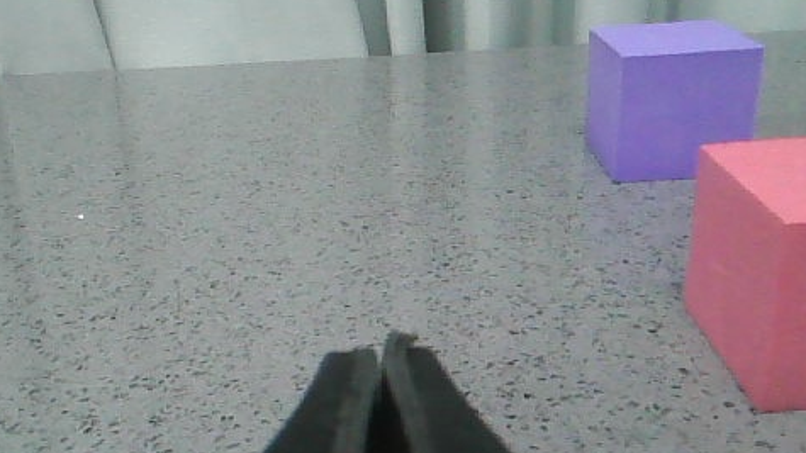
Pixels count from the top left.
If the robot was trying to centre the pinkish-red cube at (x=801, y=274), did its aim overshoot to the right? no
In a re-render with exponential distance fog, which would show weaker contrast, the pinkish-red cube at (x=801, y=274) or the purple cube at (x=672, y=87)? the purple cube
Rotating the picture 90 degrees counterclockwise, which would sit farther left, the purple cube at (x=672, y=87) or the pinkish-red cube at (x=801, y=274)? the purple cube
If a depth map placed the pinkish-red cube at (x=801, y=274) at the distance where the purple cube at (x=672, y=87) really is, would the mapped distance for the pinkish-red cube at (x=801, y=274) be too low or too high? too high
